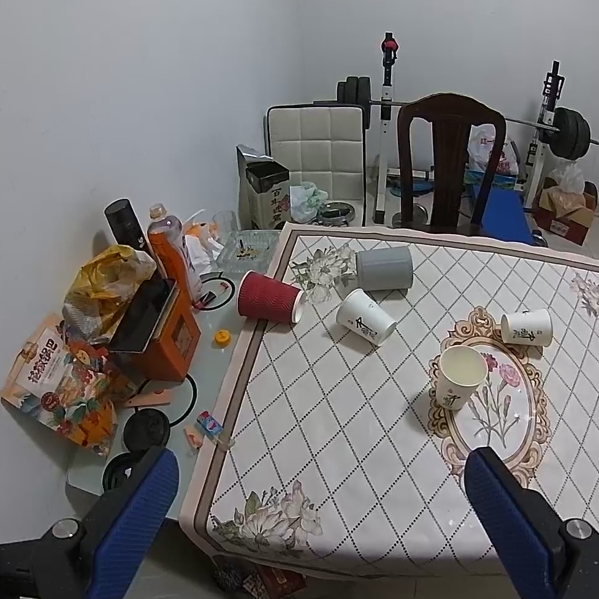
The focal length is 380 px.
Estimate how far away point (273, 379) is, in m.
0.639
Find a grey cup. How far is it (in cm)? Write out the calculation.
Pixel: (384, 269)
Opposite edges: (356, 272), (413, 269)
Apparent size = √((413 - 356)² + (272 - 269)²) = 57 px
Physical size ≈ 11.2 cm
Distance = focal length × physical size / apparent size = 380 × 11.2 / 57 = 74.7 cm
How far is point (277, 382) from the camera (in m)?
0.635
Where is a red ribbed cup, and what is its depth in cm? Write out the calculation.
Pixel: (269, 297)
Opposite edges: (239, 291), (299, 311)
Apparent size = √((299 - 239)² + (311 - 291)²) = 63 px
Physical size ≈ 11.7 cm
Distance = focal length × physical size / apparent size = 380 × 11.7 / 63 = 70.6 cm
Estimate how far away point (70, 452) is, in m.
0.559
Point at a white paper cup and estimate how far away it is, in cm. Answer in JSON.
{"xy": [461, 376], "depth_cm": 53.2}
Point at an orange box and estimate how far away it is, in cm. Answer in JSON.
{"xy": [160, 329], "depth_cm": 56.6}
